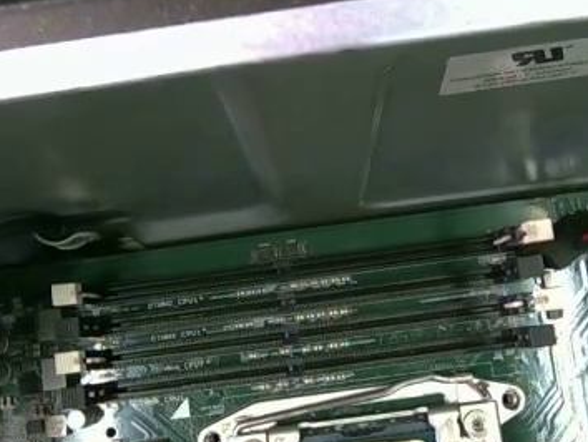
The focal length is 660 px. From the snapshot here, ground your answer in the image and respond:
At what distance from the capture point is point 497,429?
0.195 metres

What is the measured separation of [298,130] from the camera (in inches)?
5.10

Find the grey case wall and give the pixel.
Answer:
(286, 70)

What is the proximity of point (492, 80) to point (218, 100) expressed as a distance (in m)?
0.047

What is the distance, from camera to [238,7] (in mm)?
68

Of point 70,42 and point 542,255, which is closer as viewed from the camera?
point 70,42

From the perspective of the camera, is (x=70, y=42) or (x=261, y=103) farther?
(x=261, y=103)

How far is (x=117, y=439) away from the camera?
205 mm

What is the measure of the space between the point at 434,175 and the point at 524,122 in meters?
0.042

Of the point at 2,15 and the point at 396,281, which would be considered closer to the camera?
the point at 2,15

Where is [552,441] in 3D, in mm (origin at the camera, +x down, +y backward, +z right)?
(69, -198, 81)

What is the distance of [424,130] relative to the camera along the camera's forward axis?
139mm

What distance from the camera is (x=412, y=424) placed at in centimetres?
19.6

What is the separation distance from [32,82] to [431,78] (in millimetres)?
65

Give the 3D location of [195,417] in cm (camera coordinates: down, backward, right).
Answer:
(6.2, -20.5, -3.1)

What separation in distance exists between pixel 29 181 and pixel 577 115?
0.120 meters

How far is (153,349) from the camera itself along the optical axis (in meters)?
0.208

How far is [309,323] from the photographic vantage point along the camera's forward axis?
0.680 feet
